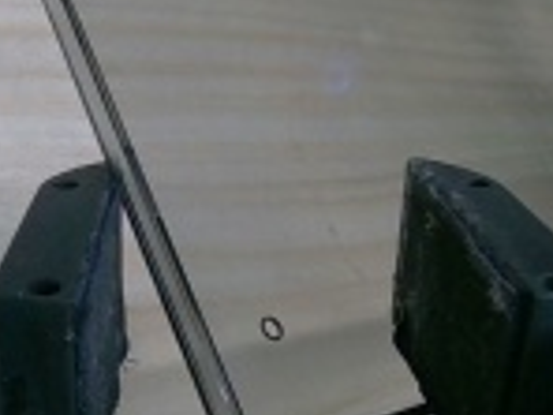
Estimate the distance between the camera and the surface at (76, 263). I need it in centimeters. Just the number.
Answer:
7.7
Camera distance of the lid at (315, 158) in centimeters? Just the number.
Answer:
17.4
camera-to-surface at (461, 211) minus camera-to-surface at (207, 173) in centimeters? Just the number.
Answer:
-5.8
